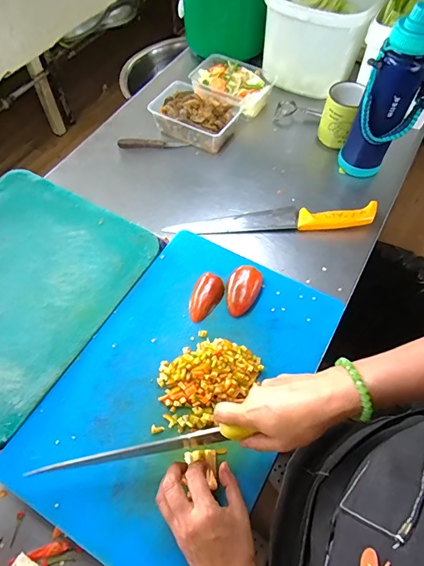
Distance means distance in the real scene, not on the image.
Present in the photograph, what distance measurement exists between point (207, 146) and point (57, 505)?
65.8 centimetres

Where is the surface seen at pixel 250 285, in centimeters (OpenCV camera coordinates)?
(5.7, 0.4, 56.2)

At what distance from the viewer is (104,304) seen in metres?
0.567

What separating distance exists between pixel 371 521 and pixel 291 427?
4.45 inches

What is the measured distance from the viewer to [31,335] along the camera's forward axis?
1.772ft

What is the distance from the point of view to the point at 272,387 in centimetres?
39.1

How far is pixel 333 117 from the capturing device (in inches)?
28.59

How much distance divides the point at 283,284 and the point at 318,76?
1.636ft

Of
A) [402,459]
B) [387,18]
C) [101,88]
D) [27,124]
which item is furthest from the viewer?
[101,88]

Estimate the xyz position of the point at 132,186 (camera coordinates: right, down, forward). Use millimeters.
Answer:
(-156, -186, 732)

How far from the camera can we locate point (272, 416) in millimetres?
368

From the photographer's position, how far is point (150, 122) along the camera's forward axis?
2.656ft

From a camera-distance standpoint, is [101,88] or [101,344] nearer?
[101,344]

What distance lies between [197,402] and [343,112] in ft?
1.917

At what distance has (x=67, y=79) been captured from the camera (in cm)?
205.1

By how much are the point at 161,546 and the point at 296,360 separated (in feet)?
0.937

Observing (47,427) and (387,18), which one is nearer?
(47,427)

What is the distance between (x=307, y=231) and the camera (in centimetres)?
66.1

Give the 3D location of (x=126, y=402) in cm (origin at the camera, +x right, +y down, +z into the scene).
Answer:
(-11.5, 16.2, 49.7)

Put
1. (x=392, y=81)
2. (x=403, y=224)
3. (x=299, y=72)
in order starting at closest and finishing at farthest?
(x=392, y=81)
(x=299, y=72)
(x=403, y=224)

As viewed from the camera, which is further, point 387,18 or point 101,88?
point 101,88

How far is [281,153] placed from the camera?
788 mm

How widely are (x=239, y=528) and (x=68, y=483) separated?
0.214 m
